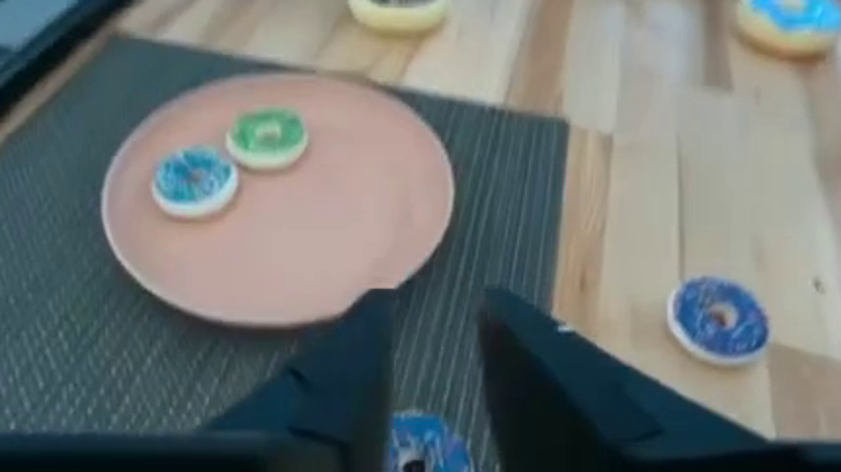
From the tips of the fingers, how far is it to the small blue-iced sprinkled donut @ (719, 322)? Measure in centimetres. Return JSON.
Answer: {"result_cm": 27}
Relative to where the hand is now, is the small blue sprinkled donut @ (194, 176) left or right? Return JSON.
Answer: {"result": "left"}
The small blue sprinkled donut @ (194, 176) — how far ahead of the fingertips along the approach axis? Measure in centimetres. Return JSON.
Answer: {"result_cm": 25}
